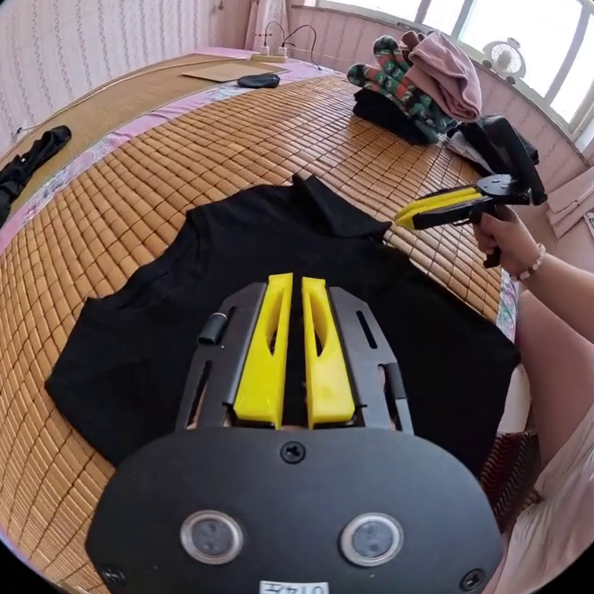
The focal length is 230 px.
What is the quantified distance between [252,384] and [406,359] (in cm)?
21.6

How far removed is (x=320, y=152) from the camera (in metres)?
0.372

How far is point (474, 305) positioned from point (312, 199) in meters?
0.291

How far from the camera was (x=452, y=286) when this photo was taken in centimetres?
28.6

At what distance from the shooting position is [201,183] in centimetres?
30.2

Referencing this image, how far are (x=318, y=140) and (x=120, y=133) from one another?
0.487 metres

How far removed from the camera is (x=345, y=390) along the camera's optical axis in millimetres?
69

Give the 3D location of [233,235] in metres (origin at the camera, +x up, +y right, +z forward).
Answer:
(0.077, -0.080, 0.270)

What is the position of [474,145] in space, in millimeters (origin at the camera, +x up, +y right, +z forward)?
(423, 516, 428)

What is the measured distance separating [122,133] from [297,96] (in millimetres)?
494

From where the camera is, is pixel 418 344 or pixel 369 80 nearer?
pixel 418 344

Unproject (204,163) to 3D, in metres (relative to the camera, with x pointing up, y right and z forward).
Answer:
(0.224, -0.161, 0.323)

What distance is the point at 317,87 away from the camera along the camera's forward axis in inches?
21.79

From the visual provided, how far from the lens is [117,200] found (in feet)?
0.895

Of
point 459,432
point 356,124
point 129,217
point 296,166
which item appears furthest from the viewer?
point 356,124

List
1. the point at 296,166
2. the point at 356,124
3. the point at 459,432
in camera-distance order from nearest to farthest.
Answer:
1. the point at 459,432
2. the point at 296,166
3. the point at 356,124

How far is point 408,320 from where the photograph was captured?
251mm

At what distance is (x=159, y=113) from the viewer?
39.7cm

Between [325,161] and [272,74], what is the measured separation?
569 millimetres

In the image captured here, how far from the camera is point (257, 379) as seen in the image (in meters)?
0.072

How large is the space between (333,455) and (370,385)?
0.028 m

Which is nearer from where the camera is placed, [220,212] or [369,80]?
[220,212]

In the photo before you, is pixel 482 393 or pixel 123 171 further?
pixel 123 171
